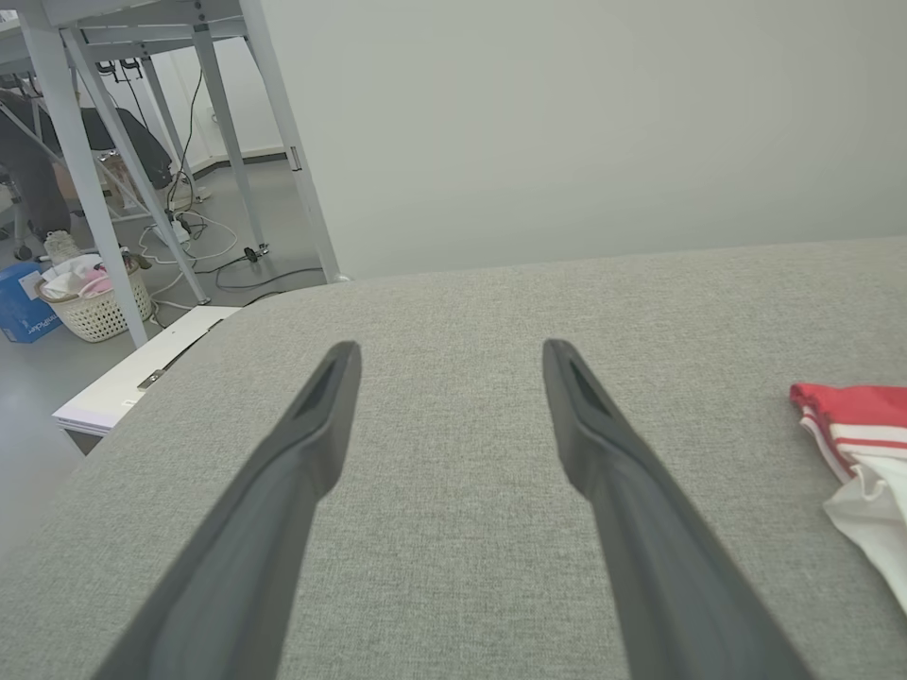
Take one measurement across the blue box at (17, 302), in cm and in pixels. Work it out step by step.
True size ≈ 22.4 cm
Opposite edges: (2, 270), (35, 339)
Size in pixels = √((35 - 2)² + (339 - 270)²) = 76 px
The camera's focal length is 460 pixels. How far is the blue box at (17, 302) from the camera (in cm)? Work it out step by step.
Distance from the camera = focal length · true size / size in pixels = 460 · 22.4 / 76 = 135.6 cm
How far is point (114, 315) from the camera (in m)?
1.283
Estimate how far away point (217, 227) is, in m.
2.021
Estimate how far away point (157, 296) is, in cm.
147.0
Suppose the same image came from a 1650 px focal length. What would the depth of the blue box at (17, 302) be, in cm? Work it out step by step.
Distance from the camera = focal length · true size / size in pixels = 1650 · 22.4 / 76 = 486.3 cm
